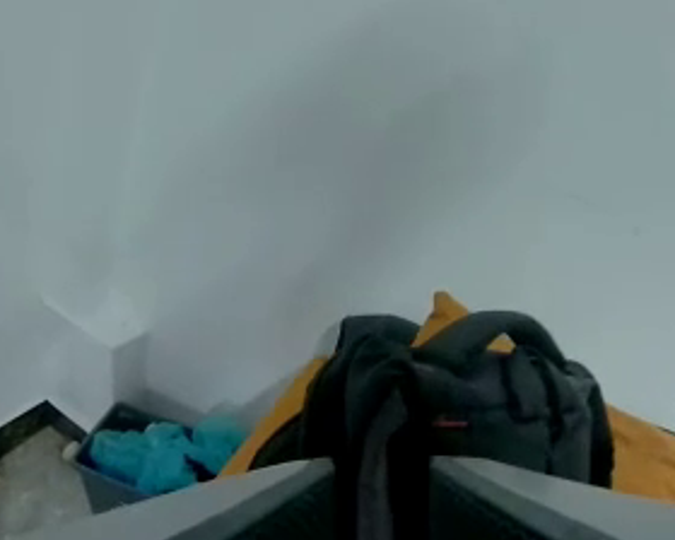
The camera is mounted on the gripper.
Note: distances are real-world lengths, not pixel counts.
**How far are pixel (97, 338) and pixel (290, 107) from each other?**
54 cm

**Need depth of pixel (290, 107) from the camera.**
54 cm

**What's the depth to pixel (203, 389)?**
70 cm

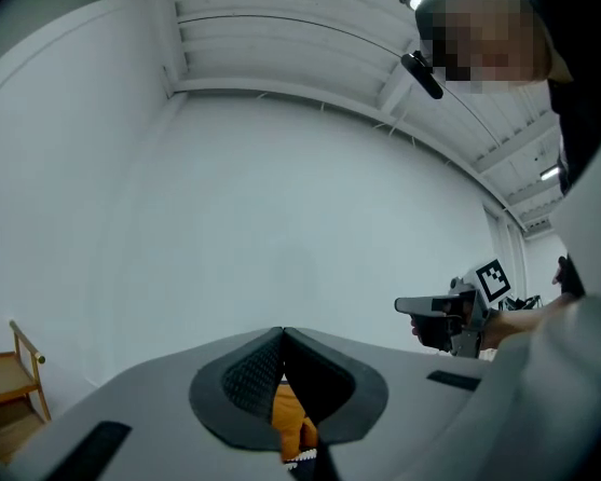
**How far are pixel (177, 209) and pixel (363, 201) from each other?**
109 cm

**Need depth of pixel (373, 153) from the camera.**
115 cm

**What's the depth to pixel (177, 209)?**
72 cm

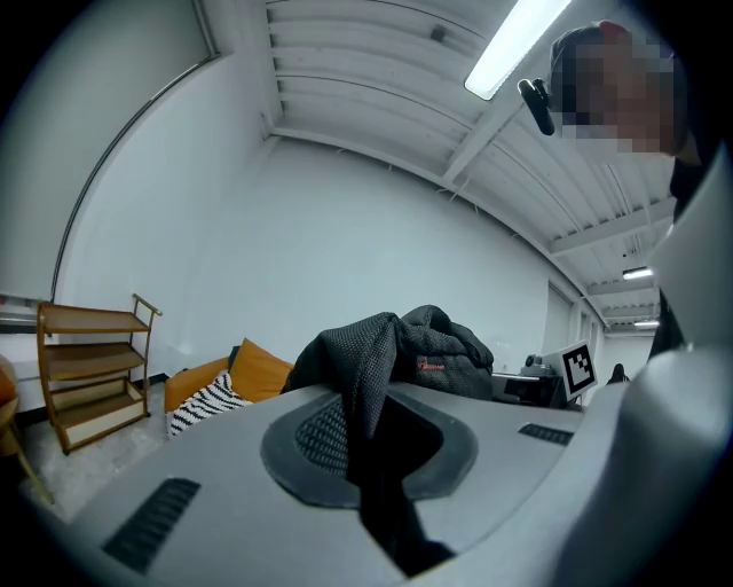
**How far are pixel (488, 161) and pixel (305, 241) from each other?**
168 cm

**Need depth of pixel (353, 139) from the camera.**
118 cm

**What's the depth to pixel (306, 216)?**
126 cm

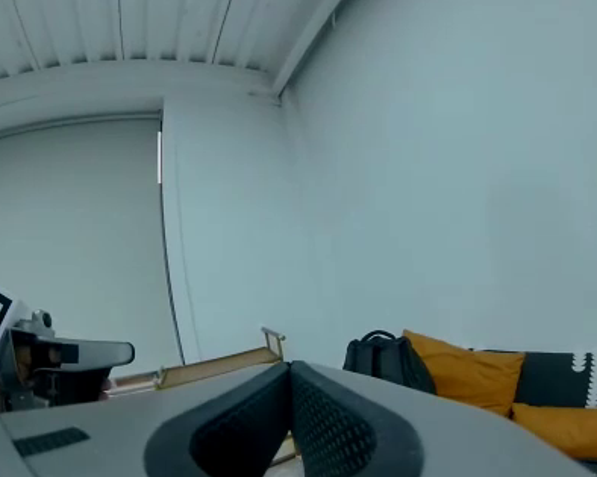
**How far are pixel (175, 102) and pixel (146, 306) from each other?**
134 cm

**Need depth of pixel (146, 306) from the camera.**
120 cm

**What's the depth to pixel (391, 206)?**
104 cm

